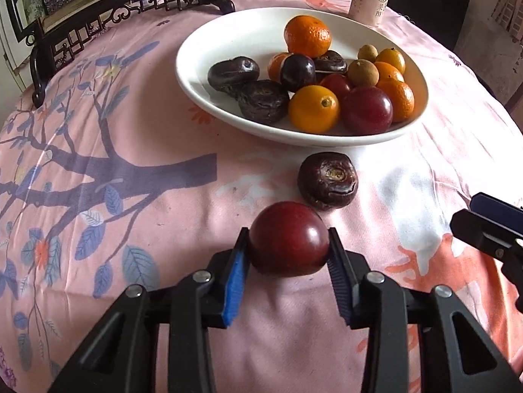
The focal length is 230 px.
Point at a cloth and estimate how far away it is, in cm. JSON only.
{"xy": [111, 187], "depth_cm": 14.1}
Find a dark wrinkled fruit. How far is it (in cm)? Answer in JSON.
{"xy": [328, 181], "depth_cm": 14.3}
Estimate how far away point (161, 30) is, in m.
0.290
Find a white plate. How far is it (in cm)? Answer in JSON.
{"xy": [252, 33], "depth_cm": 25.5}
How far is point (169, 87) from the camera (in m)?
0.200
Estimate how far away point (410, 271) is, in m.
0.131
